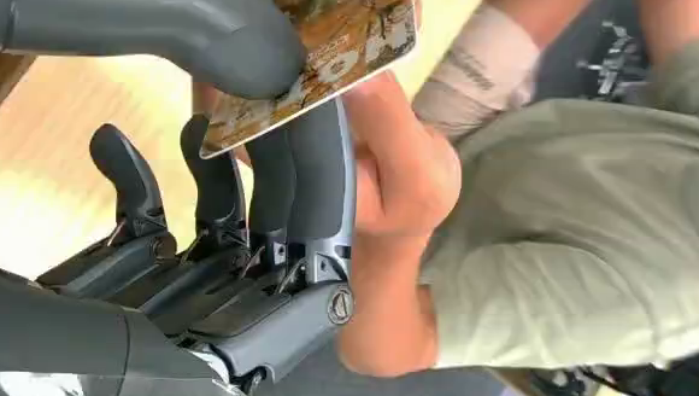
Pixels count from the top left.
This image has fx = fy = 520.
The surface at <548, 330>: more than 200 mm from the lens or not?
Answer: Yep
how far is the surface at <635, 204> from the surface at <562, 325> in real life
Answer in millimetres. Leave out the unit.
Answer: 151
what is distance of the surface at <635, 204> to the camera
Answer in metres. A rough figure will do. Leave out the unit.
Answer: 0.53
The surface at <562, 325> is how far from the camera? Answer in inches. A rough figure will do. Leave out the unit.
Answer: 19
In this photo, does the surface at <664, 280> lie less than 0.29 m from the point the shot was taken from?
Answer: Nope
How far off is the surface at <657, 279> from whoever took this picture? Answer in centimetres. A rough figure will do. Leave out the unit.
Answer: 50
